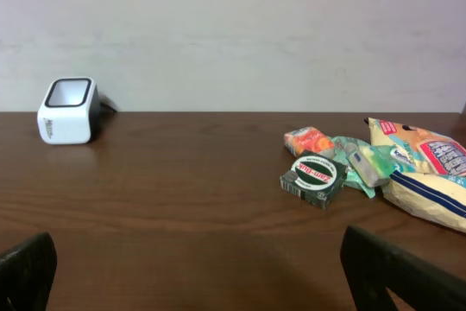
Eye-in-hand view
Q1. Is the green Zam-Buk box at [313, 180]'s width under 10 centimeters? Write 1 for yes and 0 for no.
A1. 1

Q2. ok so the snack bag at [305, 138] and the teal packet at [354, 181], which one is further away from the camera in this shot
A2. The snack bag

